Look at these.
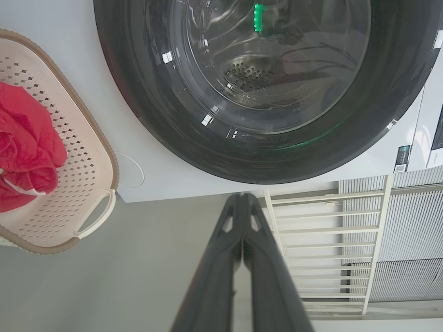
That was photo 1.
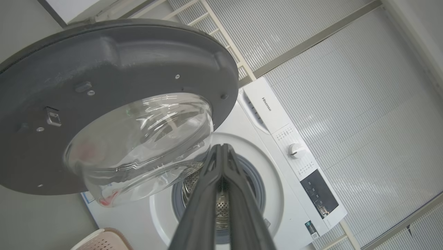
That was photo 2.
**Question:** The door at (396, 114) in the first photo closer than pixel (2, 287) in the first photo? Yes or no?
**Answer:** yes

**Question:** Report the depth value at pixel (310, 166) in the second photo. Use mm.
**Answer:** 564 mm

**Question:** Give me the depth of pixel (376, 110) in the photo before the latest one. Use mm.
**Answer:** 331 mm

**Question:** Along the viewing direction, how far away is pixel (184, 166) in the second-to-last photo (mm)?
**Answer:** 501 mm

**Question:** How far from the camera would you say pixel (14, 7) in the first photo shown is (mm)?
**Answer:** 374 mm

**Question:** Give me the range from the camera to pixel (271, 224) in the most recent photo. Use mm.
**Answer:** 547 mm

